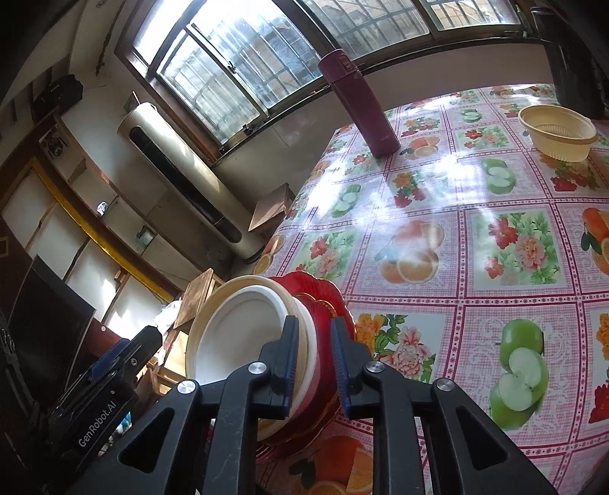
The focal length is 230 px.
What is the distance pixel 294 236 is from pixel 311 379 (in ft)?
0.886

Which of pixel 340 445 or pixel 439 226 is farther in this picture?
pixel 439 226

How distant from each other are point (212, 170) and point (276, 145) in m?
0.745

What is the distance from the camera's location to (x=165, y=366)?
127.2cm

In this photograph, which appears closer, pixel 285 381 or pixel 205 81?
pixel 285 381

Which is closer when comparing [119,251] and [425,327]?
[425,327]

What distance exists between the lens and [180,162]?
4.805ft

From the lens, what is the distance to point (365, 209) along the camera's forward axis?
33.4 centimetres

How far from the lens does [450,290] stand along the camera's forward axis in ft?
0.612

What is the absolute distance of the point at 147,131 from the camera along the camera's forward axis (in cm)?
122.9

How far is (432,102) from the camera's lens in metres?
0.441

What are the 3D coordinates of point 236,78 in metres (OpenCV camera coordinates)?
(-0.509, -1.266, 1.188)

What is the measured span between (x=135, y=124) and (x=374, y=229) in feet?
6.246

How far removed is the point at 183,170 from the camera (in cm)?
149.7

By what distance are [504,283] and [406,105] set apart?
58.8 cm

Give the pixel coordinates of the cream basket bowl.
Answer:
(557, 131)

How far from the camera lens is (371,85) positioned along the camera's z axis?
0.952 meters

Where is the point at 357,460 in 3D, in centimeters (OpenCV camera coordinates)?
(3.7, 15.6, 13.1)
